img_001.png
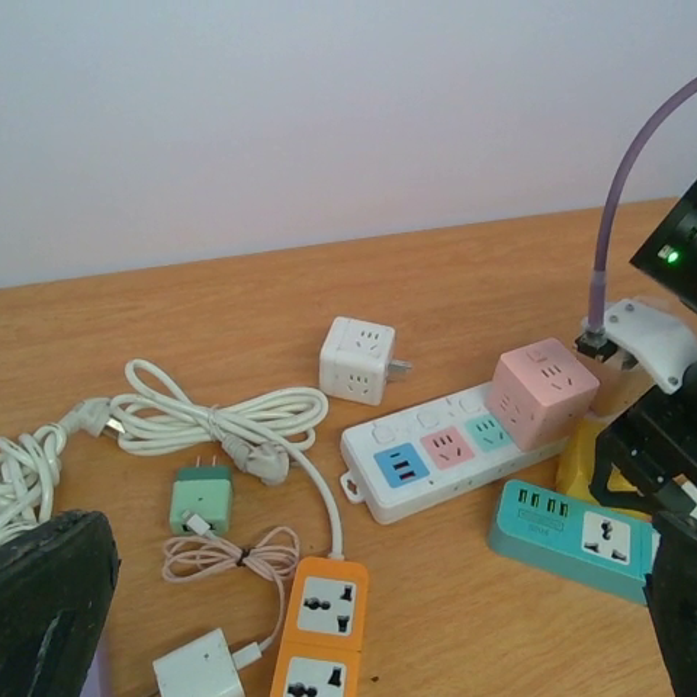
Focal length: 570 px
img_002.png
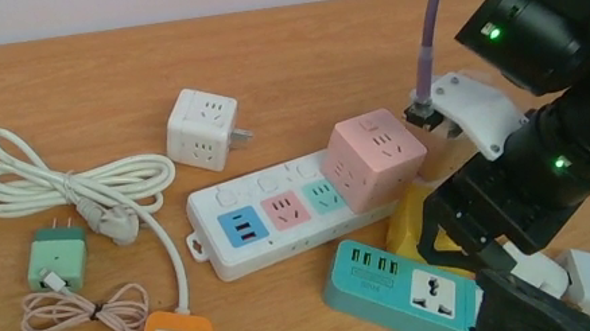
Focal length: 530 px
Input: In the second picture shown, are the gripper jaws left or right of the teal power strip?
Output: Left
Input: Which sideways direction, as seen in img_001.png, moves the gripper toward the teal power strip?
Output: Right
